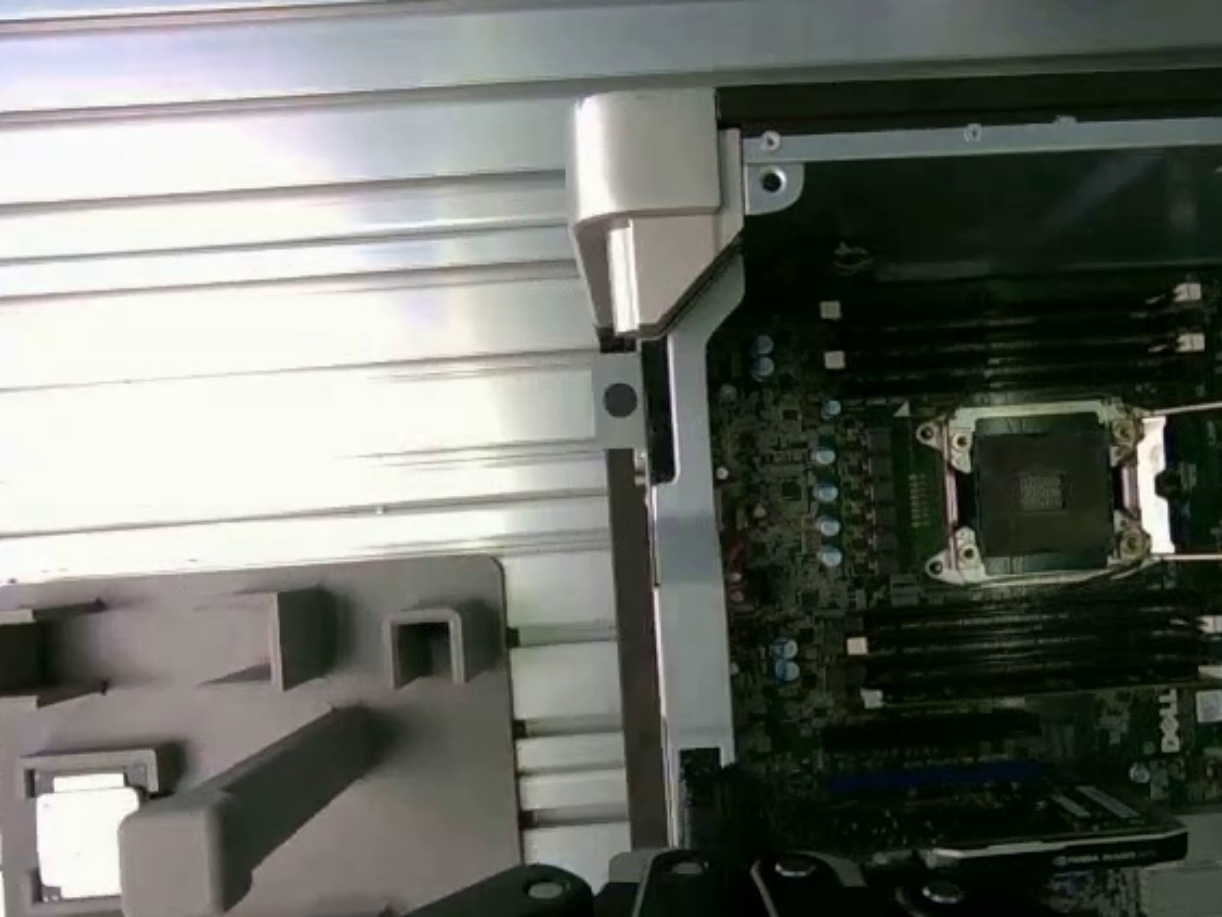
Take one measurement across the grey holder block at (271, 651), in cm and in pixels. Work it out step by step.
Real size ~ 3.6 cm
Edges: (268, 593), (273, 686)
Size in pixels = sqrt((273 - 268)**2 + (686 - 593)**2) = 93 px
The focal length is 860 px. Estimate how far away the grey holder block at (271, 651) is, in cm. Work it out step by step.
Distance = focal length * real size / size in pixels = 860 * 3.6 / 93 = 33.3 cm
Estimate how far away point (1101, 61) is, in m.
0.371
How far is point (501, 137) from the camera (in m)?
0.371
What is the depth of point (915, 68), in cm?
37.2
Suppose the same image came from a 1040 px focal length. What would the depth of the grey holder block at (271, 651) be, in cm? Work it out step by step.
Distance = focal length * real size / size in pixels = 1040 * 3.6 / 93 = 40.3 cm
